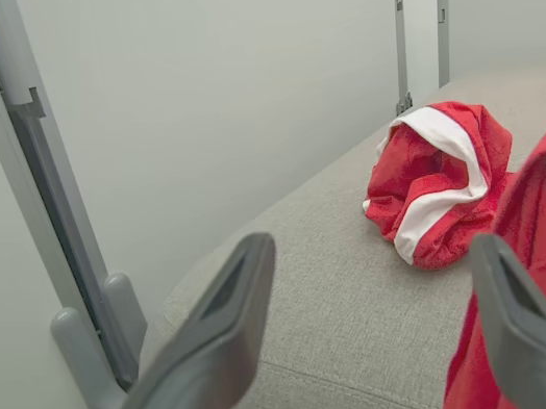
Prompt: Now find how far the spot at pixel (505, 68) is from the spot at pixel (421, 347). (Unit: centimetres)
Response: 86.5cm

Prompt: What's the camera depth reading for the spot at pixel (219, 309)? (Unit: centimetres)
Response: 8.5cm

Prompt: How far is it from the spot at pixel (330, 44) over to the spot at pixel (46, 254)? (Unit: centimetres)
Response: 73.2cm

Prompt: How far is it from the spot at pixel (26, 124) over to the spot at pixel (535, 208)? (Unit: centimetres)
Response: 63.0cm

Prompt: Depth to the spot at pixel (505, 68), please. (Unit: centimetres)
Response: 101.0cm

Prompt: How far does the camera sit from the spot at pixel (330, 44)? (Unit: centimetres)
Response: 113.5cm

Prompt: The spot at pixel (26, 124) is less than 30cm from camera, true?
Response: nope

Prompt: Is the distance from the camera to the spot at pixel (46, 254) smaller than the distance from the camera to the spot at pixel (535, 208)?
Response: nope

